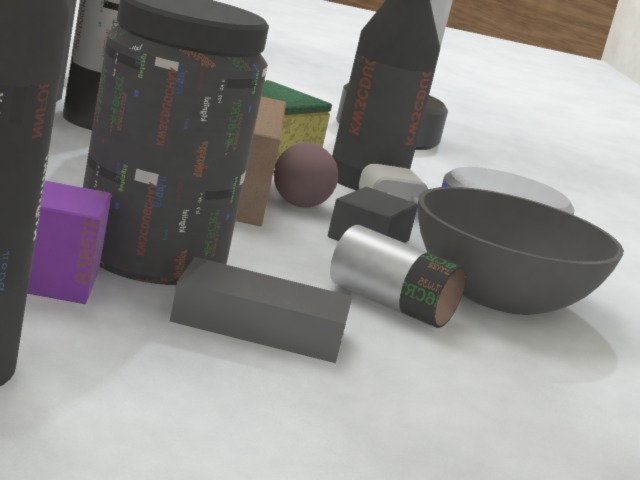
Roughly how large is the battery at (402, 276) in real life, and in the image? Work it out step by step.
Real size ≈ 6.8 cm
Endpoints: (335, 248), (459, 301)
Size in pixels = √((459 − 335)² + (301 − 248)²) = 135 px
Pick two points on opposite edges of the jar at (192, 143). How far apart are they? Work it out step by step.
Real size ≈ 7.4 cm
Endpoints: (93, 126), (249, 153)
Size in pixels = √((249 − 93)² + (153 − 126)²) = 158 px
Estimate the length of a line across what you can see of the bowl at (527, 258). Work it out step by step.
Real size ≈ 9.9 cm
Endpoints: (420, 228), (603, 280)
Size in pixels = √((603 − 420)² + (280 − 228)²) = 190 px
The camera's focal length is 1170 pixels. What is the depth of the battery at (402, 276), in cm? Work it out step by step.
Distance = focal length × real size ÷ size in pixels = 1170 × 6.8 ÷ 135 = 58.9 cm
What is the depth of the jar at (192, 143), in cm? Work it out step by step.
Distance = focal length × real size ÷ size in pixels = 1170 × 7.4 ÷ 158 = 54.8 cm
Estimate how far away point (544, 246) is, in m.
0.68
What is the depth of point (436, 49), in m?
0.77
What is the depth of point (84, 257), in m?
0.51
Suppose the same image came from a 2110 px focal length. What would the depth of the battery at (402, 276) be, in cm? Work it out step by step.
Distance = focal length × real size ÷ size in pixels = 2110 × 6.8 ÷ 135 = 106.3 cm
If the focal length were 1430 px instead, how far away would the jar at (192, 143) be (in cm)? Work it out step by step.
Distance = focal length × real size ÷ size in pixels = 1430 × 7.4 ÷ 158 = 67.0 cm
